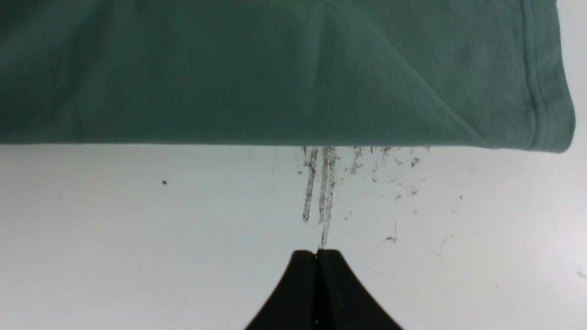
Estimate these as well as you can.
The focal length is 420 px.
Distance of the spot at pixel (166, 75) from camera < 100 millimeters? (yes/no) Answer: No
Camera-to-spot at pixel (334, 18) range? A rough figure will do. Answer: About 276 millimeters
Estimate the camera's range to the spot at pixel (246, 149). A rough figure will do. Answer: About 289 millimeters
The spot at pixel (113, 171) from the spot at pixel (166, 75), distance? A rough figure will do. Answer: About 78 millimeters
Please compute the straight-line distance between the spot at pixel (246, 149) and the spot at pixel (71, 260). A rough figure will do. Answer: About 150 millimeters
depth of the spot at pixel (113, 171)
A rough figure will do. Answer: About 297 millimeters
Estimate the camera's range to the spot at pixel (459, 53). A rough figure will do. Answer: About 272 millimeters
